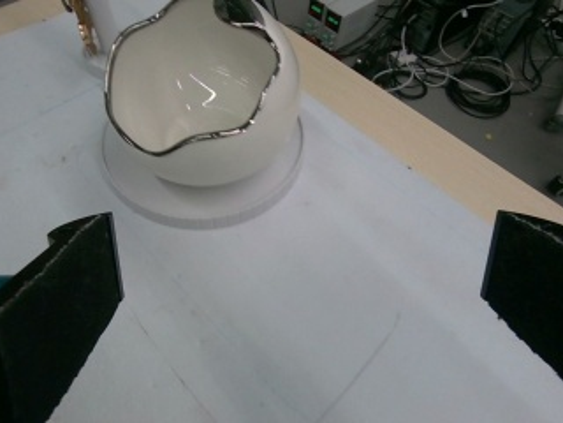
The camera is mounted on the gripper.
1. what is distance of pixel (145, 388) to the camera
Roughly 224 mm.
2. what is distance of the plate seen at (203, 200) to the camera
Roughly 281 mm.
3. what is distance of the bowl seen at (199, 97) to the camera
Roughly 313 mm.
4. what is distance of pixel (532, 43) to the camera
Roughly 1520 mm.
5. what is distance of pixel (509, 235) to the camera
Roughly 89 mm.
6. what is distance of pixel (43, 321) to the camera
Roughly 63 mm.
